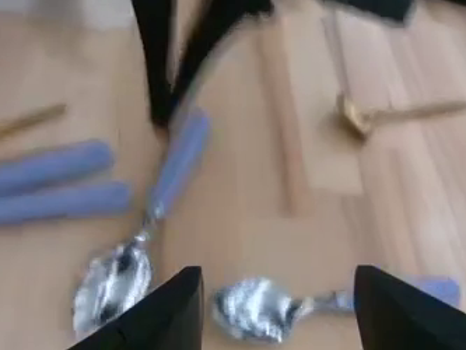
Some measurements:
- How far are the fingers' ends from the lavender handle at pixel [101, 199]? (Unit: centimetres)
- That's about 16.2 cm.
- Along the approach vector, what's the offset from the TCP to the lavender-handled silver spoon at pixel [256, 312]? (Unit: centimetres)
- 9.8 cm or so.
- For the lavender-handled silver spoon at pixel [256, 312], what's the left/right correction for the gripper? (Unit: centimetres)
- Roughly 0.4 cm to the left for the lavender-handled silver spoon at pixel [256, 312].
- How far up or down in the gripper frame must the TCP shift to be aligned with the lavender-handled silver spoon at pixel [256, 312]? (Unit: centimetres)
- Approximately 7.5 cm down.
